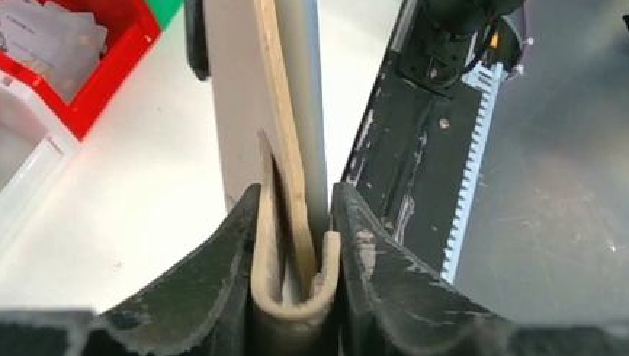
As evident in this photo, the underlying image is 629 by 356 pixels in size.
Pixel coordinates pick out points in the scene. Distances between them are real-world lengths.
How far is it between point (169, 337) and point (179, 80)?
505 mm

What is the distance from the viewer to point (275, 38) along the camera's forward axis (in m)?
0.114

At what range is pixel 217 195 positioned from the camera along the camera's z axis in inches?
20.92

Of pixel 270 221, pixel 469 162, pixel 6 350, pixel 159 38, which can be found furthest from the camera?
pixel 469 162

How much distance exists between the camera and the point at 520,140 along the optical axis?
0.671 meters

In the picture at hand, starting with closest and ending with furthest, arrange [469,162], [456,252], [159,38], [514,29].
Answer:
[159,38] → [456,252] → [469,162] → [514,29]

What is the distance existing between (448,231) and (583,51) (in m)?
0.323

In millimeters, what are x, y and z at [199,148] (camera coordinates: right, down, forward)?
(-98, -26, 537)

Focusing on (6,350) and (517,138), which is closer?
(6,350)

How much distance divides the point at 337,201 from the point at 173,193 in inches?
15.96

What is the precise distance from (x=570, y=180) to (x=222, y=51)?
60.6cm

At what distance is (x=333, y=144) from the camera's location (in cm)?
58.8

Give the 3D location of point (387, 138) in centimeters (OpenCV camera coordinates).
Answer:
(7.0, -3.9, 61.0)

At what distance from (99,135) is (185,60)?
10.4 cm

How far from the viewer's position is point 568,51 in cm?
74.4

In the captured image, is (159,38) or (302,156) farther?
(159,38)

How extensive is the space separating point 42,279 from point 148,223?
86 mm

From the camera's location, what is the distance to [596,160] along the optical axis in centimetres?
70.3

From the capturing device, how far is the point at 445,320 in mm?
75

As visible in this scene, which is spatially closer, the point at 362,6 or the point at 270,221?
the point at 270,221

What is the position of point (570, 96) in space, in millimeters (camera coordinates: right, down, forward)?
(294, -95, 719)

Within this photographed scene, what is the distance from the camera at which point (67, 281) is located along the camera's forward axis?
469 millimetres

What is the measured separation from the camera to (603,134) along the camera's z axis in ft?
2.363
